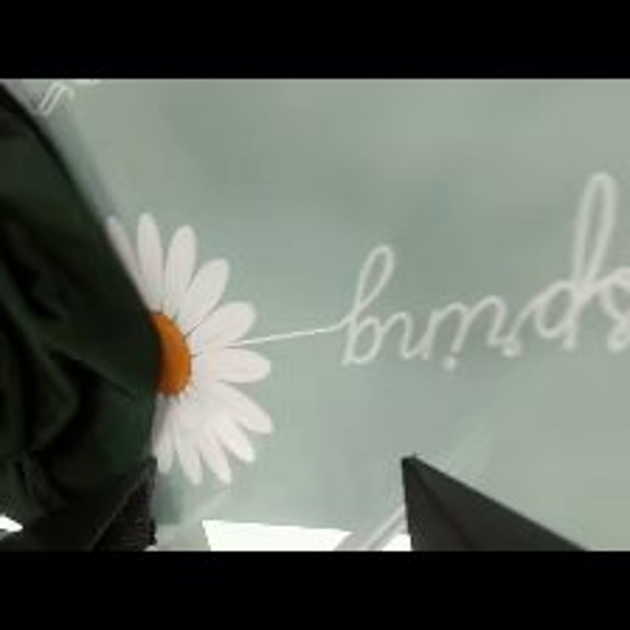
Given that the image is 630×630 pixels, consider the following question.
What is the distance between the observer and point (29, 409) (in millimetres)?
314

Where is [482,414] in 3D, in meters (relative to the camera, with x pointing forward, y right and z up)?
(0.204, 0.066, -0.021)

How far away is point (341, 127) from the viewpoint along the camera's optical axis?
20.1 cm

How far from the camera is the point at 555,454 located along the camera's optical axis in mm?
194

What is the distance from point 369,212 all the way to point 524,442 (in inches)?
3.40

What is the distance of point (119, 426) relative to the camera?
0.997ft

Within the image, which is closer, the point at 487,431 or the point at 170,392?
the point at 487,431

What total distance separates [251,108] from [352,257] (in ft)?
0.202

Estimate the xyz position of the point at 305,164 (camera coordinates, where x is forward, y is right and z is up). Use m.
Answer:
(0.213, 0.010, 0.061)

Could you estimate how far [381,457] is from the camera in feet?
0.766

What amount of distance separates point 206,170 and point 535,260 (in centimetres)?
12.2

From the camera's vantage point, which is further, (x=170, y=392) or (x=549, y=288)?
(x=170, y=392)

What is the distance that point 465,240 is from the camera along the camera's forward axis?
0.623 ft

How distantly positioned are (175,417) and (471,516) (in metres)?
0.174

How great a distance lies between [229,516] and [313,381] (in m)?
0.092

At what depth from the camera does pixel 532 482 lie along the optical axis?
0.658 feet

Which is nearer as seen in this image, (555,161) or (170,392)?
(555,161)

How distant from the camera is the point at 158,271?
27.3cm

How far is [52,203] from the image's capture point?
0.280m

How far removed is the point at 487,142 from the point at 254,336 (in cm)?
11.3

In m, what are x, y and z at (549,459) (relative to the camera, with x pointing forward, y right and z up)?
(0.195, 0.084, -0.033)
